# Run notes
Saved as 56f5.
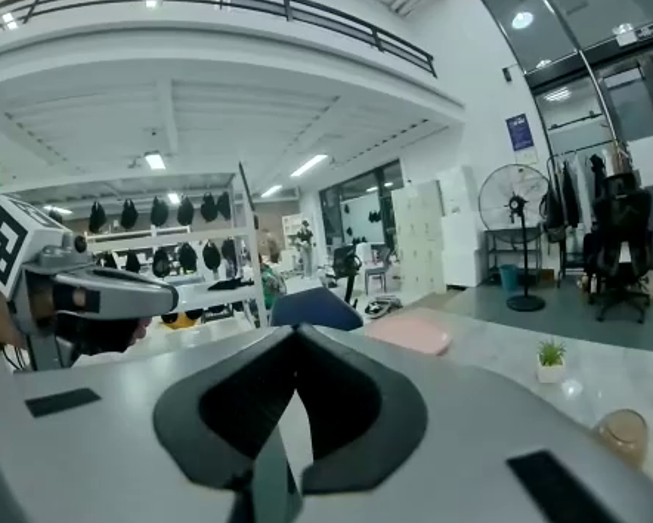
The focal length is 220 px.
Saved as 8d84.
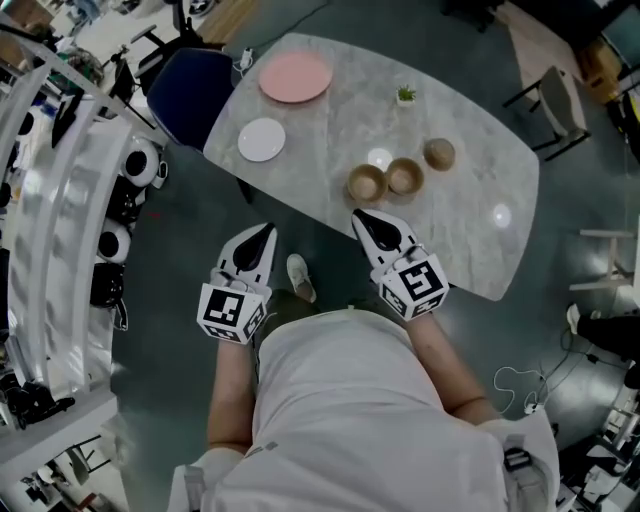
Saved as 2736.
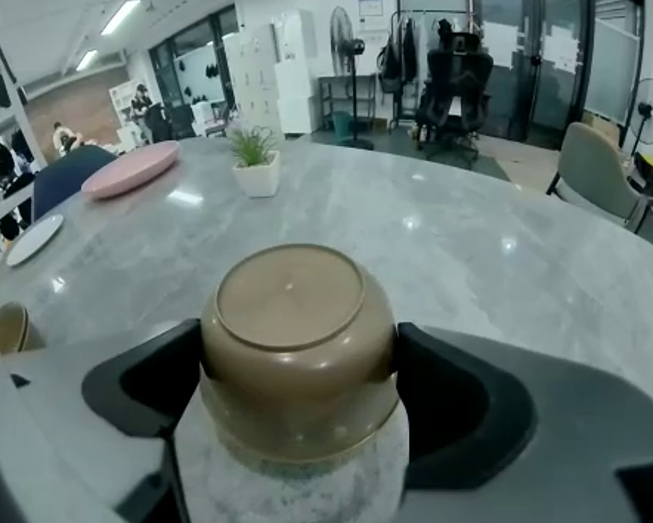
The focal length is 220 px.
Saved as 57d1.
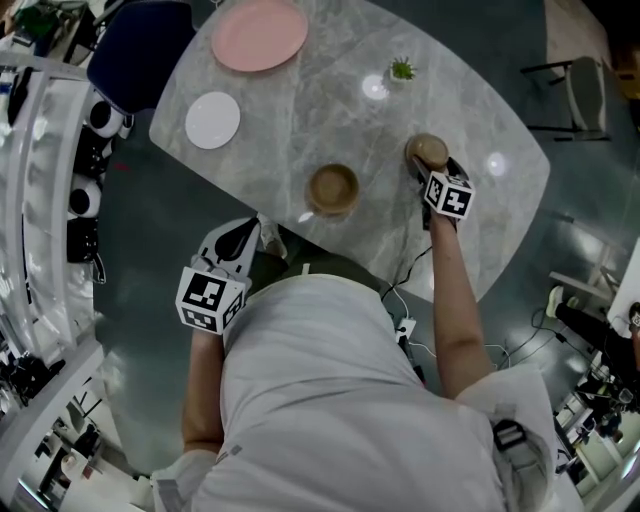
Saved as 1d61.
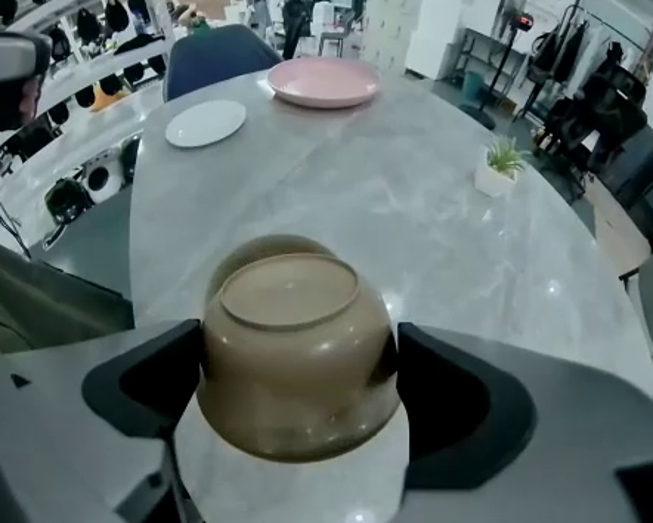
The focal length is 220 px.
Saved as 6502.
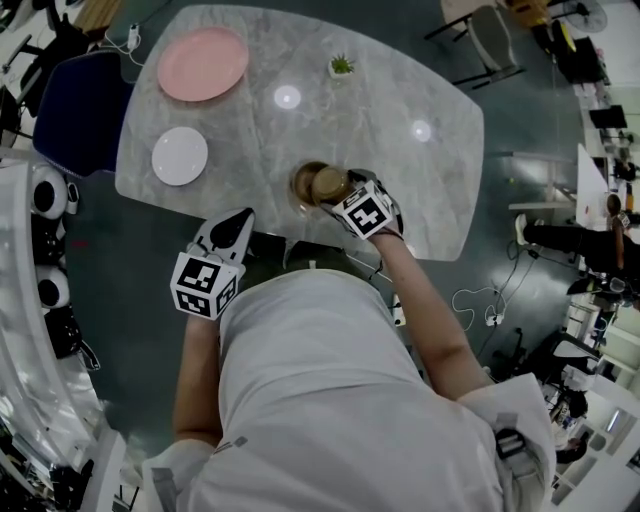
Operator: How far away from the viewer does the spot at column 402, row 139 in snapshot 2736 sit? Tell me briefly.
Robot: Approximately 235 centimeters.
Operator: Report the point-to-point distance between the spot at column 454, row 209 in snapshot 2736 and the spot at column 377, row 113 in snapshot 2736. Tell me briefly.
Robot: I get 311 centimeters.
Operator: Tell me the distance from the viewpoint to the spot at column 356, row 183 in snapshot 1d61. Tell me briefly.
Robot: Its depth is about 29 centimeters.
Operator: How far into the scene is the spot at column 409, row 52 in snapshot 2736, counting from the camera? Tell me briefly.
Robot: It's about 186 centimeters away.
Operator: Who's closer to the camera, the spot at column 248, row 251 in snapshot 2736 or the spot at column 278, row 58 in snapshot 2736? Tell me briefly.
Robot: Going with the spot at column 248, row 251 in snapshot 2736.
